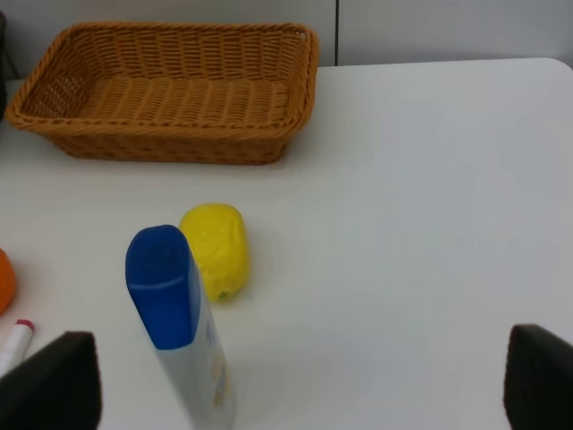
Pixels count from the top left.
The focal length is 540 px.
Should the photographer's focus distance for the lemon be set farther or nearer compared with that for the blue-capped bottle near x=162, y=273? farther
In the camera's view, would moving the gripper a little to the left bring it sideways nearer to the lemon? yes
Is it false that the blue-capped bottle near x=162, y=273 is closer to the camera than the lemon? no
